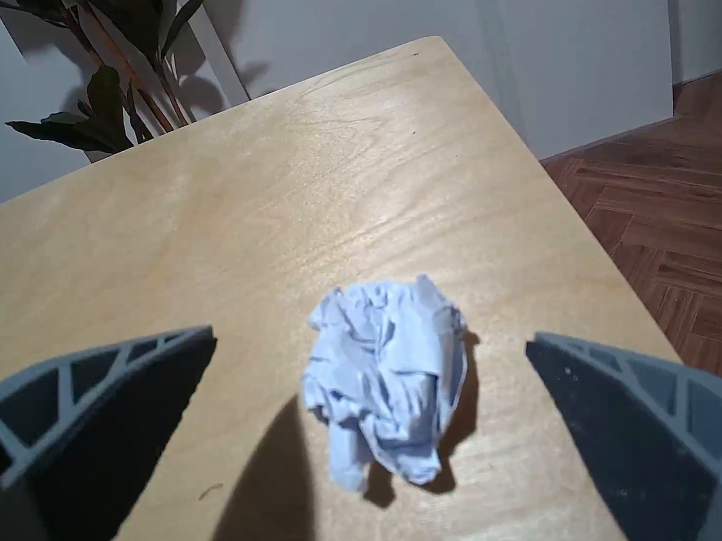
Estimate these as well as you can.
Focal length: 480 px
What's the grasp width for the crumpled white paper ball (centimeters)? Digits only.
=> 3.9
